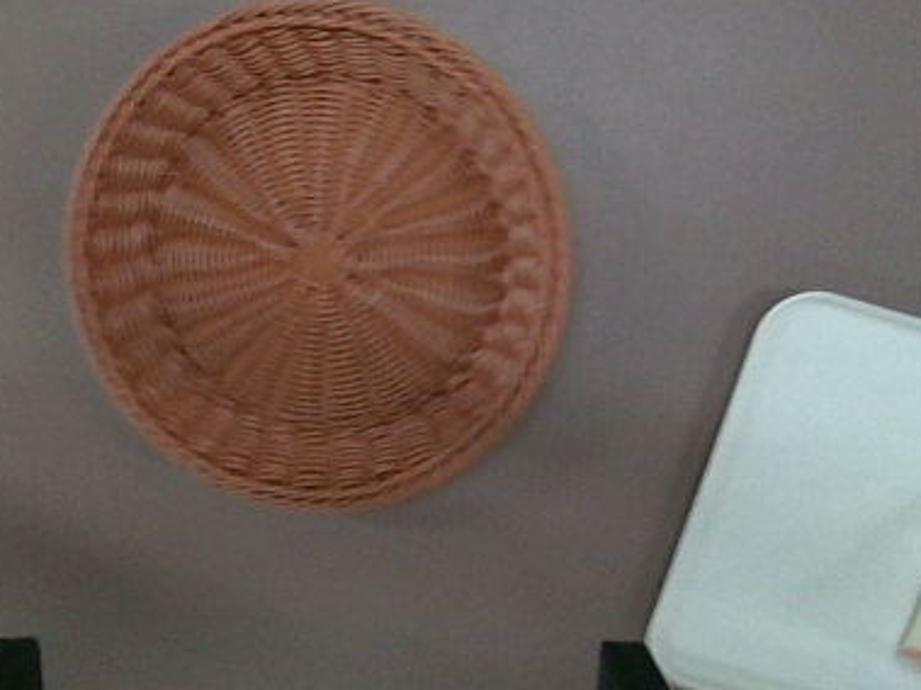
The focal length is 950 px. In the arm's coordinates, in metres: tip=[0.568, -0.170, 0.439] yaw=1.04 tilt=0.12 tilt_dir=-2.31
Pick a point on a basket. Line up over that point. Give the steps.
Basket: pixel (319, 253)
Where the gripper would land: (451, 339)
Offset right in the picture ≈ -0.081 m
Offset up in the picture ≈ 0.053 m
Picture right, in the arm's axes = (cos(yaw), sin(yaw)) = (cos(1.04), sin(1.04)) = (0.506, 0.862)
Picture up, in the arm's axes = (-sin(yaw), cos(yaw)) = (-0.862, 0.506)
Move = offset right · picture right + offset up · picture up = -0.081 · (0.506, 0.862) + 0.053 · (-0.862, 0.506) = (-0.087, -0.043) m
Target = tip + move = (0.568, -0.170) + (-0.087, -0.043) = (0.481, -0.213) m
Length of the move = √((-0.087)² + (-0.043)²) = 0.097 m
Lined up already (within 0.02 m)? 0.097 ≥ 0.02, so no
